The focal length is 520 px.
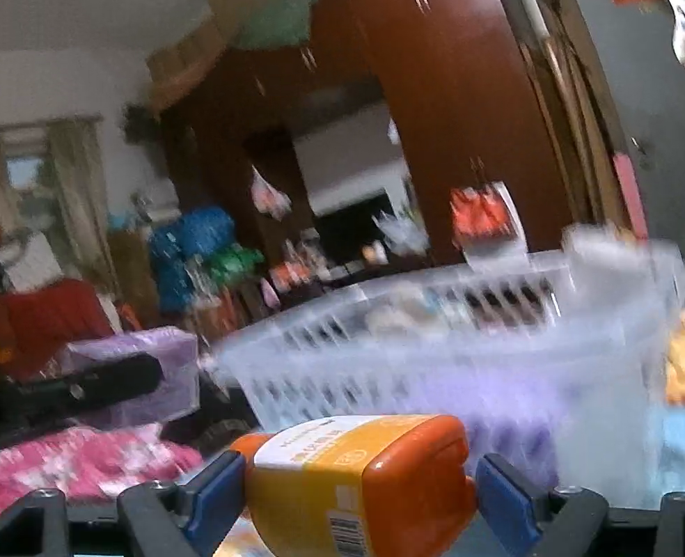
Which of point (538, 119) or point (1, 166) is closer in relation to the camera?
point (538, 119)

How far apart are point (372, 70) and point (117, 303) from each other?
2.440 metres

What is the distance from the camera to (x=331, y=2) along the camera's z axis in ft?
9.021

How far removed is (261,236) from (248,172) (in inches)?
17.64

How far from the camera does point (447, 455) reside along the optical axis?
12.3cm

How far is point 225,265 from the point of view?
3.328 metres

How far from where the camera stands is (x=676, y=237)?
7.400ft

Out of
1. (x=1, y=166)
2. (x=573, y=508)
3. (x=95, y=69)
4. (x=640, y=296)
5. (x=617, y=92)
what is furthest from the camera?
(x=95, y=69)

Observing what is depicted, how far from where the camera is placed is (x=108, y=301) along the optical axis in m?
3.582

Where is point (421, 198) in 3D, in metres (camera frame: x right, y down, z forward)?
(0.419, -0.436, 2.753)

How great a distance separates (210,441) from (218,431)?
49 mm

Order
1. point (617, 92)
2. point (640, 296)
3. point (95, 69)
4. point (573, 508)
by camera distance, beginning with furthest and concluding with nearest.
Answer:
point (95, 69) > point (617, 92) > point (640, 296) > point (573, 508)

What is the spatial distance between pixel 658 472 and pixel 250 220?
11.160ft

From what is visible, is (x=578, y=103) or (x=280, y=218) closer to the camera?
(x=578, y=103)

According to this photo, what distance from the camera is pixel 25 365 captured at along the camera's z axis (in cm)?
267.1

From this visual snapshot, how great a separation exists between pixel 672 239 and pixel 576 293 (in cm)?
258.3

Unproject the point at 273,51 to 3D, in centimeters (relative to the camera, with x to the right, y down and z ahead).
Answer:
(-44.3, -145.1, 306.6)

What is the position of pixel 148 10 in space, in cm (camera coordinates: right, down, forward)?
(-156.1, -220.3, 359.6)

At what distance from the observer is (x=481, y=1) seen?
2.286 metres

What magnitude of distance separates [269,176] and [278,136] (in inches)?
11.40

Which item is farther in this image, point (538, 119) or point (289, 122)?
point (289, 122)

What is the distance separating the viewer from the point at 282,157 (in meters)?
3.689

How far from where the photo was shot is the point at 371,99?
3.111 metres
